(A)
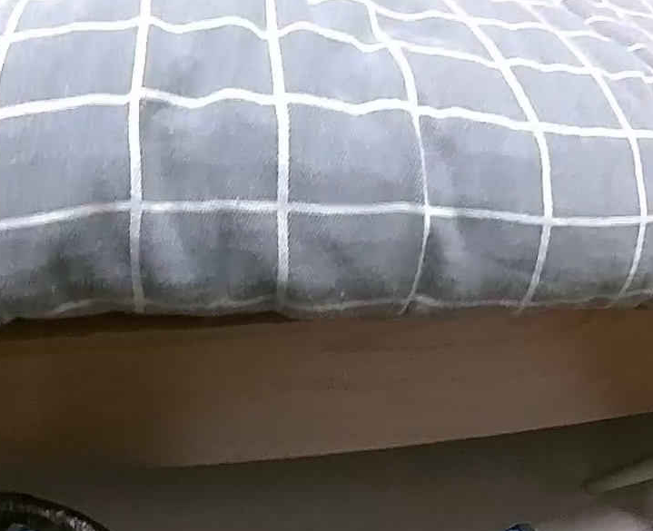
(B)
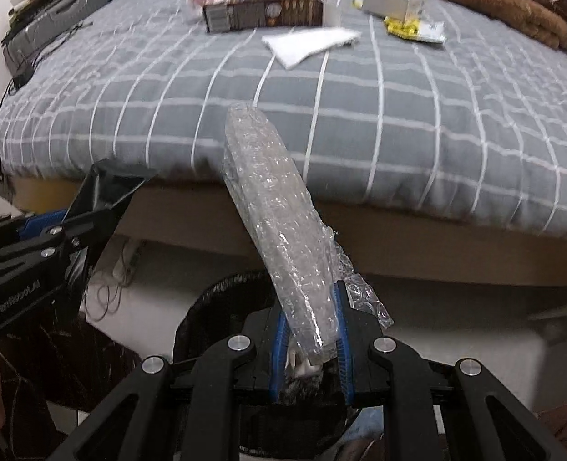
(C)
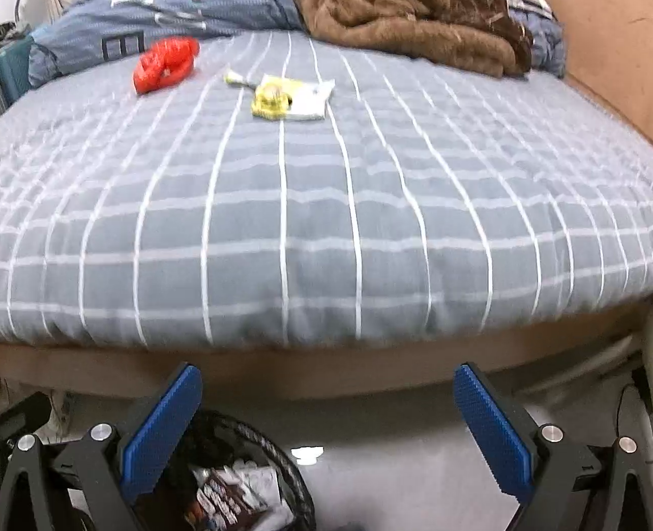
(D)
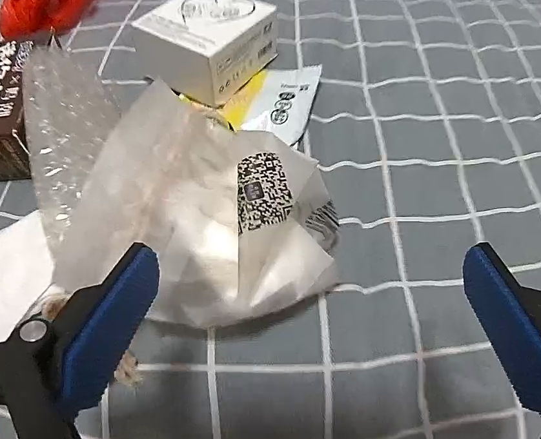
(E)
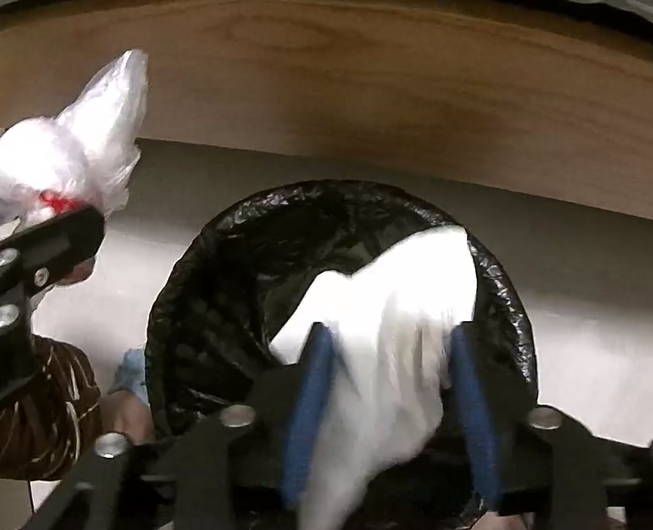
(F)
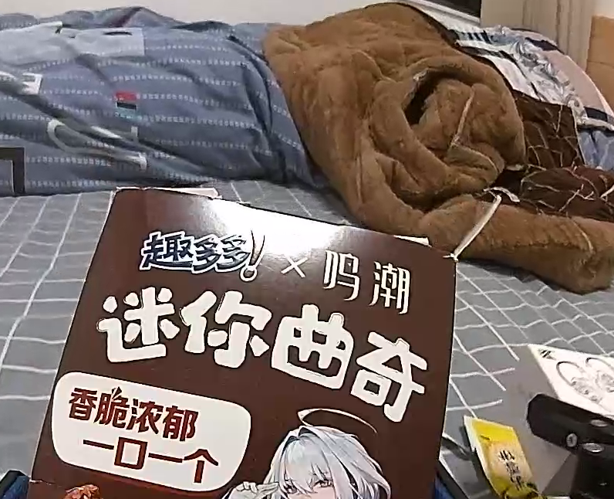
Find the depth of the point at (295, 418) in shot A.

31.1 cm.

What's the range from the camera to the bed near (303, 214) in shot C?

Looks like 19.9 cm.

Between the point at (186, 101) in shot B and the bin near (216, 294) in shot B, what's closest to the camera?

It looks like the point at (186, 101) in shot B is nearer.

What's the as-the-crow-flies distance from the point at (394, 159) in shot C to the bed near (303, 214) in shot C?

~10.6 cm

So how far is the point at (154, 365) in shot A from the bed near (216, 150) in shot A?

Close to 11.4 cm.

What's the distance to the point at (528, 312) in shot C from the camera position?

The point at (528, 312) in shot C sits about 21.2 cm away.

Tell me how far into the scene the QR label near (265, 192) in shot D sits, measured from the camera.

Estimated at 15.1 cm.

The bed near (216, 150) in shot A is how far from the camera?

Looks like 16.9 cm.

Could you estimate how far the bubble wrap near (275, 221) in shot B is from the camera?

That's 11.5 cm.

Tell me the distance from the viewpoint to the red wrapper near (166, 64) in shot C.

That's 34.3 cm.

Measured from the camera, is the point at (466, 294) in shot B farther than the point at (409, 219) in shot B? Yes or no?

yes

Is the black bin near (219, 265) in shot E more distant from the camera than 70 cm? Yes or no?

no

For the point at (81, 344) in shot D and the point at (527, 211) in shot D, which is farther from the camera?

The point at (527, 211) in shot D sits farther back.

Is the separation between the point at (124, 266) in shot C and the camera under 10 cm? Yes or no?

no

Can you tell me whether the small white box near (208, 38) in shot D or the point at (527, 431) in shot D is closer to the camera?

The closer one is the point at (527, 431) in shot D.

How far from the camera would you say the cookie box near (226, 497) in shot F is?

The cookie box near (226, 497) in shot F sits about 8.3 cm away.

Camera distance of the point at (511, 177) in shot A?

Looks like 19.4 cm.

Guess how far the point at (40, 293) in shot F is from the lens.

That's 39.6 cm.

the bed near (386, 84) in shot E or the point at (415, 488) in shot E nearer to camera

The bed near (386, 84) in shot E is closest.

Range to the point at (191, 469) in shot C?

39.2 cm, roughly.

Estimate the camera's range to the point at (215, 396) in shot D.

The point at (215, 396) in shot D sits about 15.9 cm away.

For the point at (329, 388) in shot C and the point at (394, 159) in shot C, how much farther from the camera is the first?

By about 9.5 cm.

